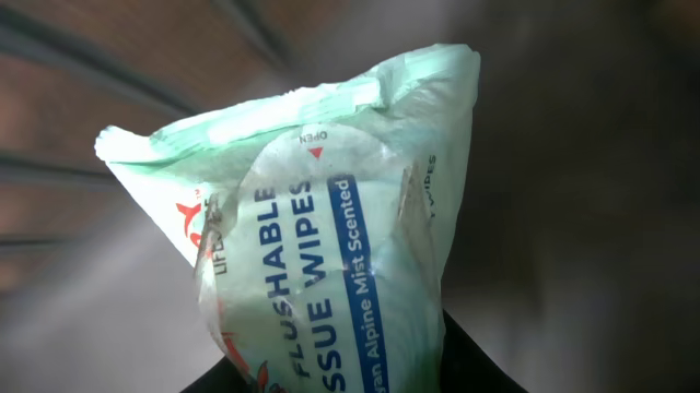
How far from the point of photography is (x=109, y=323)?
5.99 inches

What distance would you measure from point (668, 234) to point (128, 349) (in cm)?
22.1

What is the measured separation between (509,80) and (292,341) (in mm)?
126

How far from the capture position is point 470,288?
139 millimetres

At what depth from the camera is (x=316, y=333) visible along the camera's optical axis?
6.0 centimetres

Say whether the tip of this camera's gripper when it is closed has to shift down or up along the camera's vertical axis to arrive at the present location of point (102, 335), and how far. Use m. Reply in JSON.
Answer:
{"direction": "down", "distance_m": 0.027}

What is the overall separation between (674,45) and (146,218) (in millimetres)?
215

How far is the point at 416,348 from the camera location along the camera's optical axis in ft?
0.214

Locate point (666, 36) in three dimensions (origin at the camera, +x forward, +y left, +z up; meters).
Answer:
(0.130, -0.116, 0.059)

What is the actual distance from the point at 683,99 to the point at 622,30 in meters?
0.034

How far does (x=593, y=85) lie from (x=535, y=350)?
0.104 meters

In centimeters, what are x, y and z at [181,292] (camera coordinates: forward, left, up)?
(14.9, 7.2, -4.0)

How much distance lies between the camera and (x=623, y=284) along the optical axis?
0.432 feet

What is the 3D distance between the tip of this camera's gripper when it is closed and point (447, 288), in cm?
5.9

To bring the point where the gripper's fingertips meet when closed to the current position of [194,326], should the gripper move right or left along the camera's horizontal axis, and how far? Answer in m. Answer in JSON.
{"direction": "left", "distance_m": 0.066}

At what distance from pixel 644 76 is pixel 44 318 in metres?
0.263

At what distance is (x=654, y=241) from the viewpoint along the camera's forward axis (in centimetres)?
13.1

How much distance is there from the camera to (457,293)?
139 mm

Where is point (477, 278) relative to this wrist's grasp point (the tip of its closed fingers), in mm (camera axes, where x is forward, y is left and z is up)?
(43, -50, 2)

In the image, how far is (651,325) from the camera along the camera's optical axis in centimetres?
13.1

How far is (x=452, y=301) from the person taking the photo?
0.140 m

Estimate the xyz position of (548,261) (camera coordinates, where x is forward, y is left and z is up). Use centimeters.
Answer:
(13.5, -7.5, -2.5)
